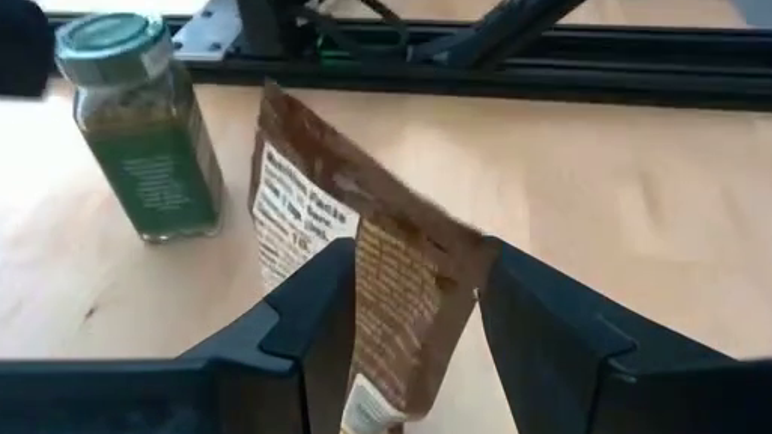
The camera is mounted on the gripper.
aim check on the packet near 325,196, tolerance 0.01 meters Answer: no
Distance of the packet near 325,196 from the lens? Report lengths in m. Roughly is fine. Answer: 0.12 meters
